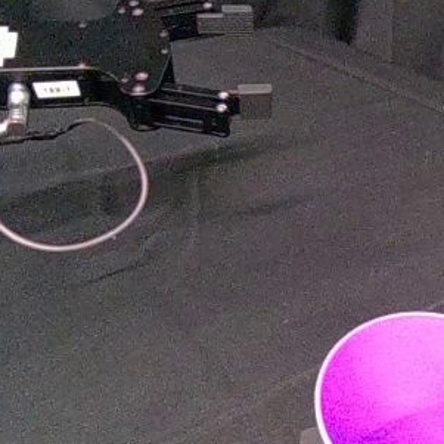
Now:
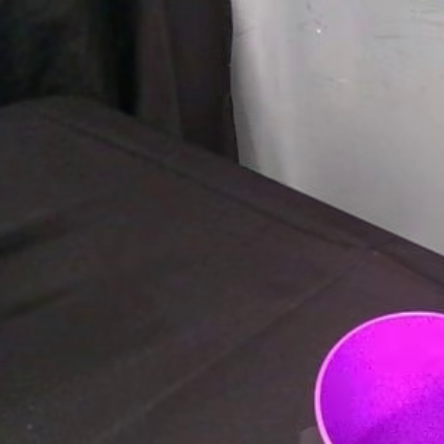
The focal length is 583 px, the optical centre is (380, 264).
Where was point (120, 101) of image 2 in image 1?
[339, 31]
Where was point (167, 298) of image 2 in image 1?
[415, 215]
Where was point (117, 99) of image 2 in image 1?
[336, 34]
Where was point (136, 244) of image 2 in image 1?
[375, 160]
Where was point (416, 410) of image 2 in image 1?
moved
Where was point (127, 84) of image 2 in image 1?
[348, 19]
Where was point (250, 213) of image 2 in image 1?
out of view
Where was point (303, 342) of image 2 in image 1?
out of view
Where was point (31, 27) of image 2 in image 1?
out of view
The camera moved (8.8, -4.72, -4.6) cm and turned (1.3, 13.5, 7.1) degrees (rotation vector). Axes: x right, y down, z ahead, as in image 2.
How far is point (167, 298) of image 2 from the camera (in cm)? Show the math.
In image 1: (415, 215)
Lens distortion: small
With the camera's turn undone = (415, 215) rotated by (-1.3, -13.5, -7.1) degrees = (271, 232)
Shift in x = 271 − 167 = 104 px
Pixels from centre = 271 − 380 = -109 px
Depth = (focal length × move right − pixels from centre × move ahead) / shift = (583 × 8.8 − (-109) × (-4.6)) / 104 = (5130.4 − 501.4) / 104 = 4629 / 104 = 44.5 cm
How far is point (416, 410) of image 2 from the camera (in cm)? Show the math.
In image 1: it moved, so can't triangulate
Depth ≈ 19.7 cm
